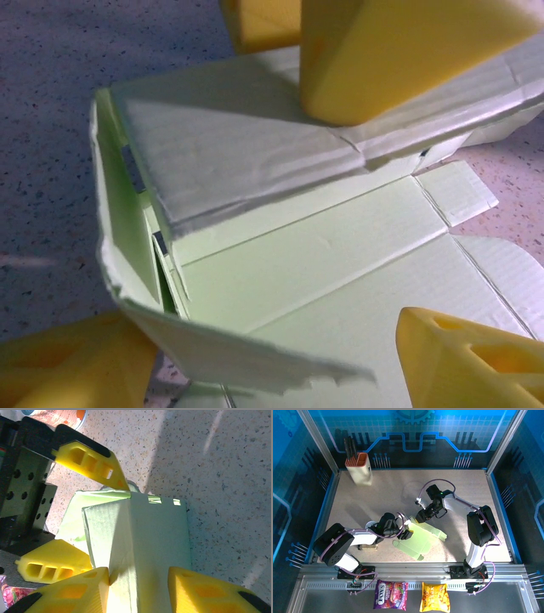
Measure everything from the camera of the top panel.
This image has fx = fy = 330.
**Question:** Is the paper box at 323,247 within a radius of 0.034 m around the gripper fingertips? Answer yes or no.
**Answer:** No

